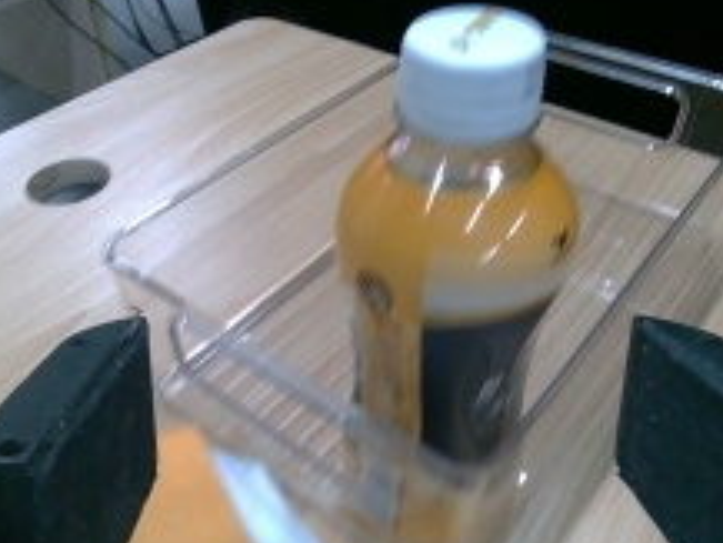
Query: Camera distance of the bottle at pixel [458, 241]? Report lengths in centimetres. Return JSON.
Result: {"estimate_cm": 16.7}
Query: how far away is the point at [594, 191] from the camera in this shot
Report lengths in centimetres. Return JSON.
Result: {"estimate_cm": 41.2}
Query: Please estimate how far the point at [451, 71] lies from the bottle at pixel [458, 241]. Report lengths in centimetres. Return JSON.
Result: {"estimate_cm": 3.7}
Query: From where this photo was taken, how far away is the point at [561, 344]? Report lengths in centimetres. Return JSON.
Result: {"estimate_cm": 32.1}
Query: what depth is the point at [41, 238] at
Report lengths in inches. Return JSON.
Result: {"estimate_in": 14.9}
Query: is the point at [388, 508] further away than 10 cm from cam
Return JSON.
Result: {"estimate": true}
